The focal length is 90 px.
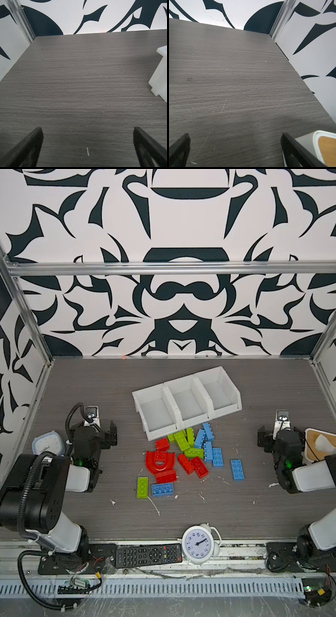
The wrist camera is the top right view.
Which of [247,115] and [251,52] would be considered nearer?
[247,115]

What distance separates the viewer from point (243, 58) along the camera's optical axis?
274 millimetres

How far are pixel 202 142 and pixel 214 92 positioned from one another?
80 millimetres

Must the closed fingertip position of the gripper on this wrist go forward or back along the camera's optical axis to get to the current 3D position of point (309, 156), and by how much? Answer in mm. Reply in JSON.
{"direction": "back", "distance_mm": 23}

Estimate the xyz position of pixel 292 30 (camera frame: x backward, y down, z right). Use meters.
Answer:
(-0.429, -0.209, 0.161)

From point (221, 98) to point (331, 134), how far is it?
16.0 centimetres

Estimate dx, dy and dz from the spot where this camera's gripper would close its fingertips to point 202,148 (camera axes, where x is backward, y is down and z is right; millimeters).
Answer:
(-24, 31, -50)

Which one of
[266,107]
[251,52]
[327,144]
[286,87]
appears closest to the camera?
[327,144]

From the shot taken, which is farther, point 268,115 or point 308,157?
point 268,115

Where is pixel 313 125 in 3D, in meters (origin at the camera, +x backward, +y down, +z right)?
(-0.214, 0.079, 0.121)

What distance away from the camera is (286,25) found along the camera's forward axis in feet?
1.491

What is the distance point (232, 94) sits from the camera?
185 millimetres

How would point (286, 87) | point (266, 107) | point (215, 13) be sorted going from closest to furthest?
point (266, 107) < point (286, 87) < point (215, 13)

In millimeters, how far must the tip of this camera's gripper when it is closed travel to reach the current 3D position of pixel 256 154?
69

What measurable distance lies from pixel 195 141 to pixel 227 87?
10.2 cm

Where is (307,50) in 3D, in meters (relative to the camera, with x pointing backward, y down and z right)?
(-0.372, -0.110, 0.191)

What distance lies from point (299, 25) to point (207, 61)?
1.233 feet

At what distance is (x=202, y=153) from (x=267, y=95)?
15.5cm

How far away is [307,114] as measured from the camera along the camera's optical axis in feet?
0.743

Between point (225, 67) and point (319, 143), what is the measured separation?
0.205m

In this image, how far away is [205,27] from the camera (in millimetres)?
308

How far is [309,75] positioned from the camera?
369mm

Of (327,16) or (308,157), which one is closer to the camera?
(308,157)

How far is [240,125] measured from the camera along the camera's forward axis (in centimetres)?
15.5

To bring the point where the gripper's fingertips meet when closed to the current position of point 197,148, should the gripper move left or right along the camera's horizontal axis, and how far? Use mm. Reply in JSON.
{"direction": "left", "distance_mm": 56}

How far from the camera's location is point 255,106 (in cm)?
18.9

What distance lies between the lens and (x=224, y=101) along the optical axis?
0.169 meters
